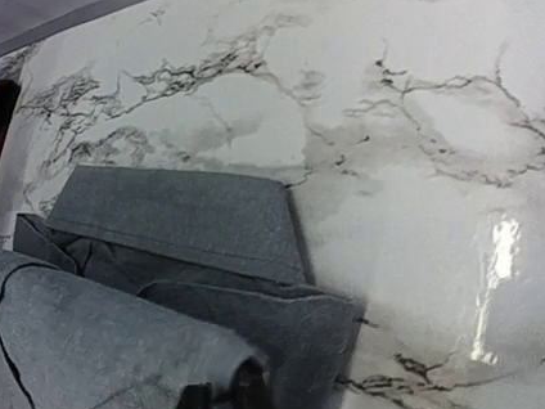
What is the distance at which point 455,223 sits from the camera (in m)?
0.155

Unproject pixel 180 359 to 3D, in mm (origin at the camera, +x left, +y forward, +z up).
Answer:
(22, 106, -40)

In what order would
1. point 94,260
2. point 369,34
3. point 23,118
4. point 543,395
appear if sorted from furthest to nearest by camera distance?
1. point 23,118
2. point 94,260
3. point 369,34
4. point 543,395

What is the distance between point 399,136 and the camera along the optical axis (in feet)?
0.570

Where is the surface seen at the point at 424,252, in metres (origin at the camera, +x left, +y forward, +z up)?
(-0.057, 0.159, -0.018)

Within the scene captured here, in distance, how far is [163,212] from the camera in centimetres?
21.4

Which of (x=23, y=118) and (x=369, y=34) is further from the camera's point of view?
(x=23, y=118)

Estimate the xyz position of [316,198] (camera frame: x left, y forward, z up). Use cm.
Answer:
(-1.9, 18.8, 0.2)

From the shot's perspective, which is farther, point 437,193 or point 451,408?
point 437,193

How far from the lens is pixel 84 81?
30.6 centimetres

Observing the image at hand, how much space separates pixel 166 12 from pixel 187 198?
0.142m

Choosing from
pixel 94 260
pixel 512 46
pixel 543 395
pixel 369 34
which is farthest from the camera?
pixel 94 260

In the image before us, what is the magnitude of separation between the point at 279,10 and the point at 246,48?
1.07 inches

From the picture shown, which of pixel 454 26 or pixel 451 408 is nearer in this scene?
pixel 451 408

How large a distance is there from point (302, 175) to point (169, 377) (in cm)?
11.1

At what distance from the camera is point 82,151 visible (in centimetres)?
28.5

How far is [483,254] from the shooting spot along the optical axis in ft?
0.484

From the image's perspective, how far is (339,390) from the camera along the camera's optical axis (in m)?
0.163

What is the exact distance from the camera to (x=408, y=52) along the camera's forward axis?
17.8cm

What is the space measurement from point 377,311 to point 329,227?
0.040 m

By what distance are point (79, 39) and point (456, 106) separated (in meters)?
0.303

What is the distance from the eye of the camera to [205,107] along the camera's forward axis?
0.762ft

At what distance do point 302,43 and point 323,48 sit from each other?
1.3 centimetres
